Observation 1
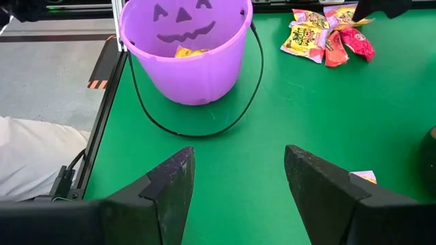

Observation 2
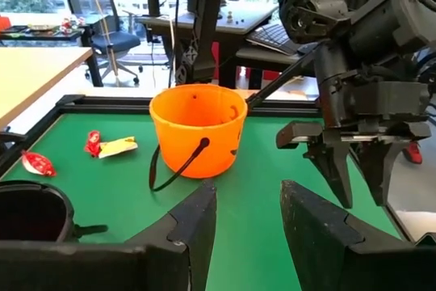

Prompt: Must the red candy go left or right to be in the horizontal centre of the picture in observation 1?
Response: left

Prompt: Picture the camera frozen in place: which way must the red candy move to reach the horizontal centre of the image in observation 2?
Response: right

